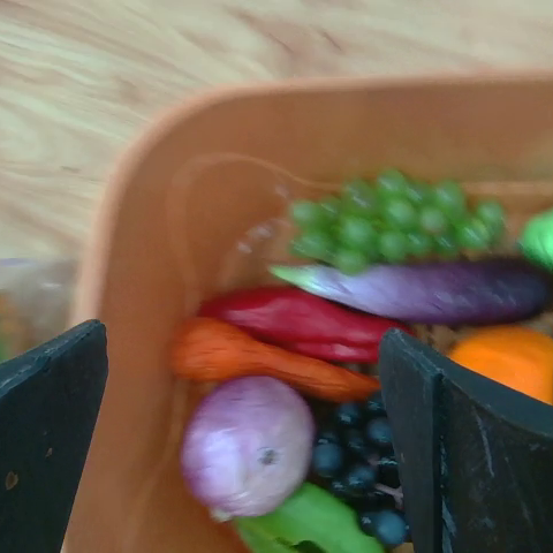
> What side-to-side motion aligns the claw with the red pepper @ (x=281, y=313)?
Right 1.8 cm
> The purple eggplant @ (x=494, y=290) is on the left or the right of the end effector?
Right
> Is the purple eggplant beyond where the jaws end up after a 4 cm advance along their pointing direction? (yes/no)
Yes
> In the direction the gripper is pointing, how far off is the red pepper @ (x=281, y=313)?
Roughly 9.8 cm
